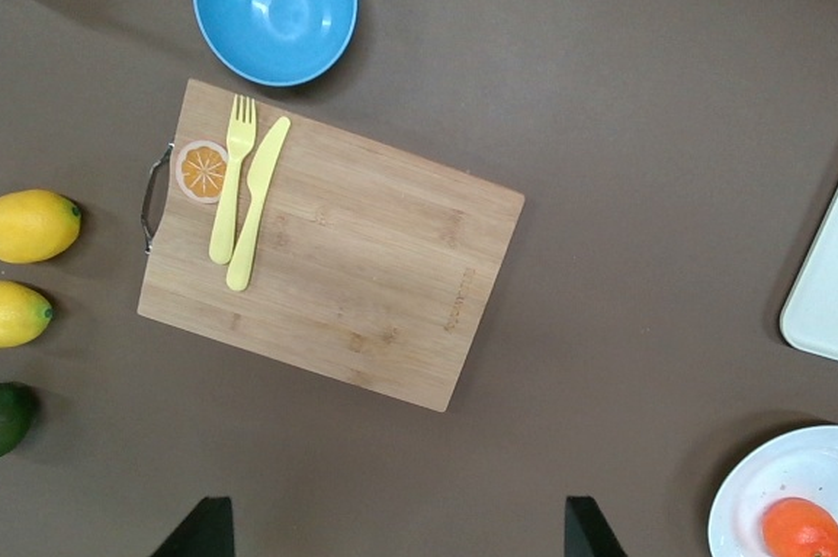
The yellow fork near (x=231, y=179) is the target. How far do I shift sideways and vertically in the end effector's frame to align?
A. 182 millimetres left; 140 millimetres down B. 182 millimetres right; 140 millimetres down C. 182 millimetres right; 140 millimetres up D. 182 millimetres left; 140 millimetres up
D
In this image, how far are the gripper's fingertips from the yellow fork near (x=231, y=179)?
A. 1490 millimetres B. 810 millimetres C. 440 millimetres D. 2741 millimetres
C
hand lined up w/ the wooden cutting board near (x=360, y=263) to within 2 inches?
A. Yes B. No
B
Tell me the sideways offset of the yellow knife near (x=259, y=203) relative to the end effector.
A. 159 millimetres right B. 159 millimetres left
B
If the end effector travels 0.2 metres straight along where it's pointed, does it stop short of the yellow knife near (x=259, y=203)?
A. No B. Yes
B
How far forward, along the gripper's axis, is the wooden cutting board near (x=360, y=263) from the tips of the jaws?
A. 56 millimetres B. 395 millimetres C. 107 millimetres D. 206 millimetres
B
